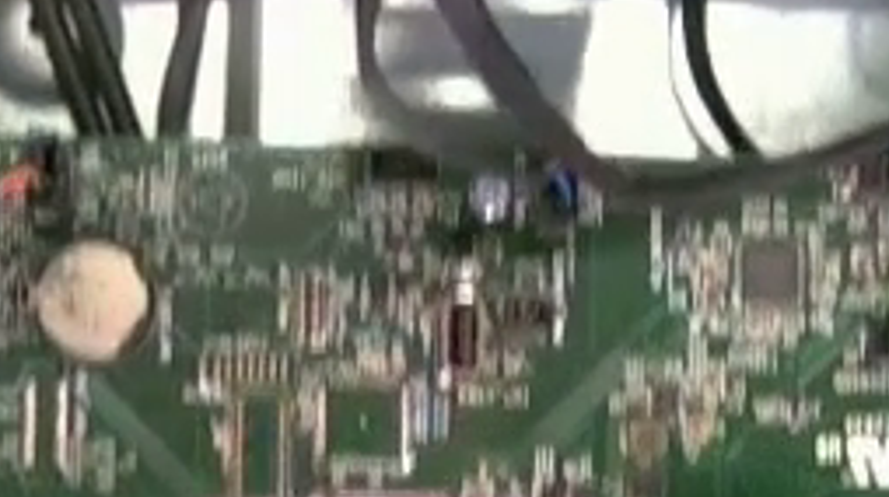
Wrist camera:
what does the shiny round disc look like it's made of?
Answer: silvery metal
the depth at the motherboard at pixel [295, 365]? [centimetres]
Answer: 25.1cm
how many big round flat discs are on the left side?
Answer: there's one big round disc on the left.
How wide does the hand have to open to take the round coin cell battery at pixel [89, 292]? [centimetres]
Answer: 2.0cm
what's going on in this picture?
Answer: it's a blurry close-up of a green circuit board packed with small components, with a round silvery disc on the left and dark cables running across the top.
